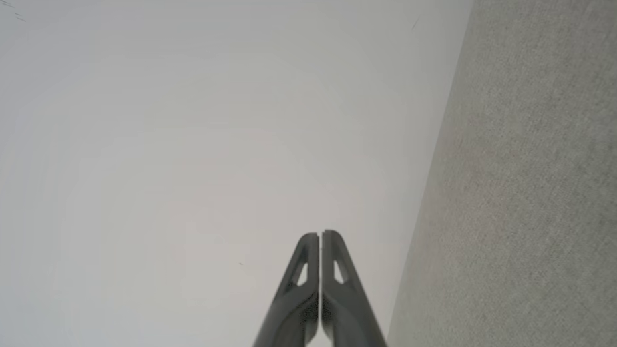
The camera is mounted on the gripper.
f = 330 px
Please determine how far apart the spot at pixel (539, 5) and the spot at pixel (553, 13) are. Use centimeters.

1.9 cm.

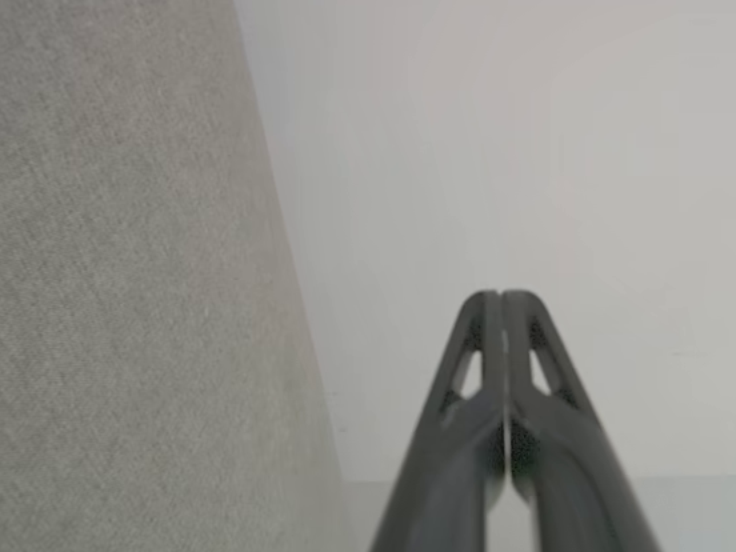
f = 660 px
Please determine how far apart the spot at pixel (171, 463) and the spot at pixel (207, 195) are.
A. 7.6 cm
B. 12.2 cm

B. 12.2 cm

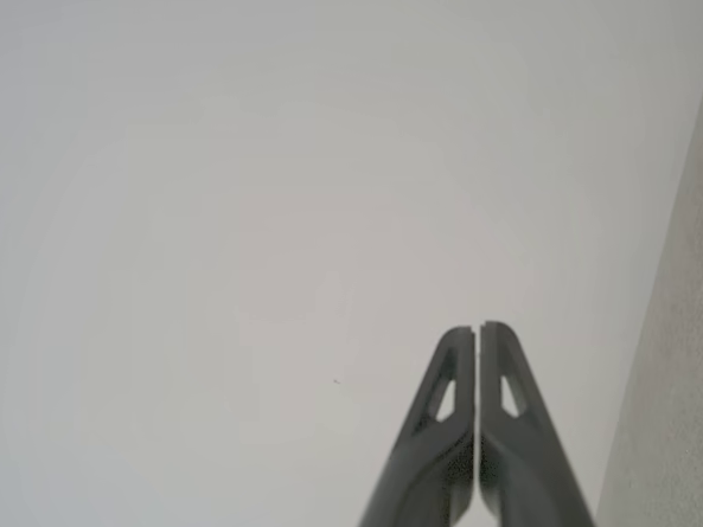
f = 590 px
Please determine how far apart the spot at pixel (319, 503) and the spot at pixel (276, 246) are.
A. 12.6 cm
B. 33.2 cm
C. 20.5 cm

B. 33.2 cm

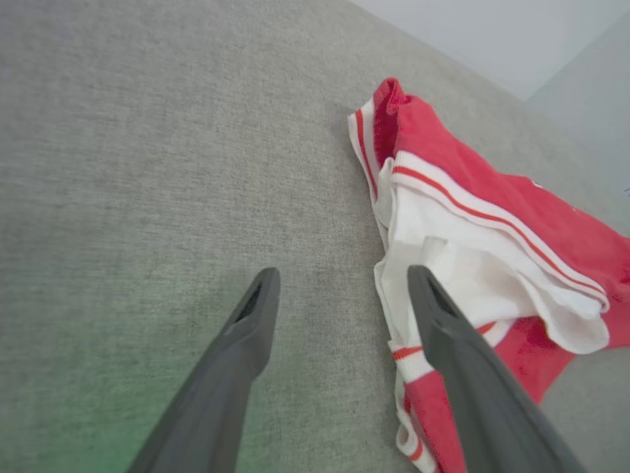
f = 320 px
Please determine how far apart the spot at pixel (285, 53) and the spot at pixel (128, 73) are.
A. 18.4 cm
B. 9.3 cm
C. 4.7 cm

B. 9.3 cm

